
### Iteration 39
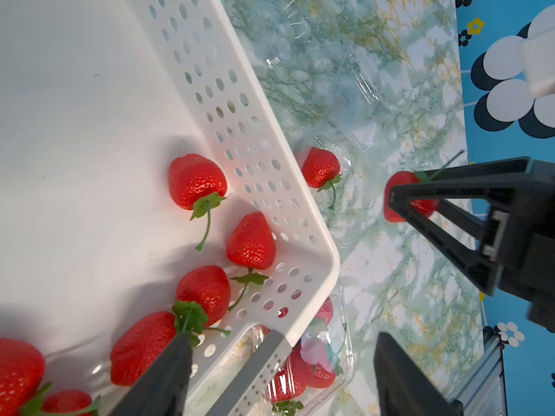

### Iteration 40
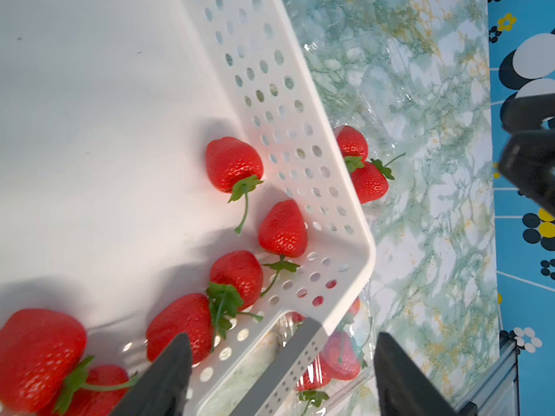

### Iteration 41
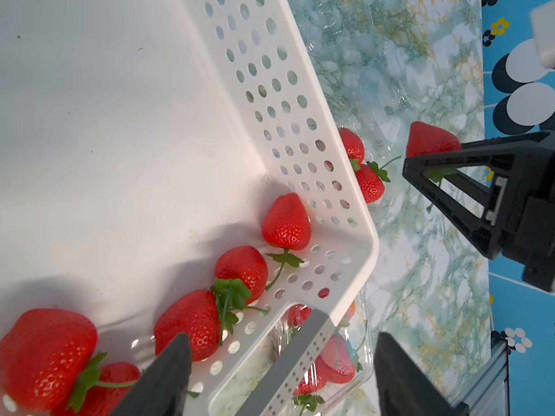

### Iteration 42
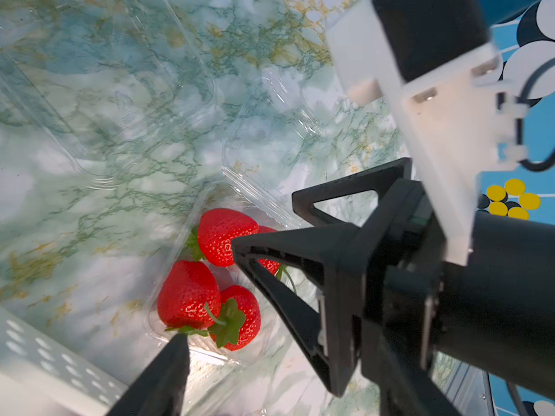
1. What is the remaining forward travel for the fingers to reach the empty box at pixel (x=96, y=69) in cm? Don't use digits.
thirteen centimetres
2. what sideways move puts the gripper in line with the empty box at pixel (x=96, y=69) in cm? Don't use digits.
eleven centimetres to the left
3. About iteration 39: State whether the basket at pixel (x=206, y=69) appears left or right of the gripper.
left
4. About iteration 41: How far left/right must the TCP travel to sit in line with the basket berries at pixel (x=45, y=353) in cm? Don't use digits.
eleven centimetres to the left
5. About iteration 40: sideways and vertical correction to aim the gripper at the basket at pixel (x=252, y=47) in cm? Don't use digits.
two centimetres to the left; seven centimetres up
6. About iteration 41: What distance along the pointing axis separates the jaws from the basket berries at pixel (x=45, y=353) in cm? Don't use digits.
three centimetres
